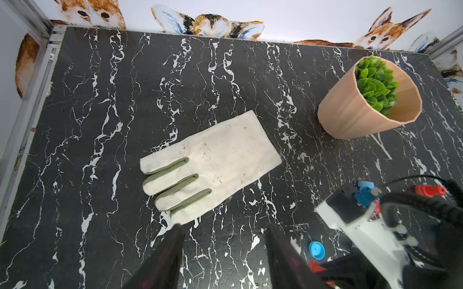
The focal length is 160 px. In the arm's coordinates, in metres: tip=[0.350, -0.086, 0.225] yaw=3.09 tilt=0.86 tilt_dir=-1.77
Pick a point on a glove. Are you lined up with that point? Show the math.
Glove: pixel (198, 171)
Spot straight below the gripper: (206, 218)
Error right in the image ≈ -0.018 m
Error up in the image ≈ 0.076 m
Image right, in the arm's axes = (cos(yaw), sin(yaw)) = (cos(3.09), sin(3.09)) = (-0.999, 0.052)
Image up, in the arm's axes = (-sin(yaw), cos(yaw)) = (-0.052, -0.999)
Move = error right * image right + error up * image up = -0.018 * (-0.999, 0.052) + 0.076 * (-0.052, -0.999) = (0.014, -0.077) m
Target = tip + move = (0.350, -0.086) + (0.014, -0.077) = (0.364, -0.163) m
Distance to move = sqrt(0.014^2 + (-0.077)^2) = 0.078 m
Lined up (within 0.02 m)? 0.078 >= 0.02, so no
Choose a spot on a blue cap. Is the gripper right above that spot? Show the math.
Blue cap: pixel (316, 247)
Spot straight below the gripper: (206, 218)
Error right in the image ≈ 0.204 m
Error up in the image ≈ -0.050 m
Image right, in the arm's axes = (cos(yaw), sin(yaw)) = (cos(3.09), sin(3.09)) = (-0.999, 0.052)
Image up, in the arm's axes = (-sin(yaw), cos(yaw)) = (-0.052, -0.999)
Move = error right * image right + error up * image up = 0.204 * (-0.999, 0.052) + (-0.050) * (-0.052, -0.999) = (-0.201, 0.061) m
Target = tip + move = (0.350, -0.086) + (-0.201, 0.061) = (0.149, -0.025) m
Distance to move = sqrt((-0.201)^2 + 0.061^2) = 0.210 m
Lined up (within 0.02 m)? 0.210 >= 0.02, so no
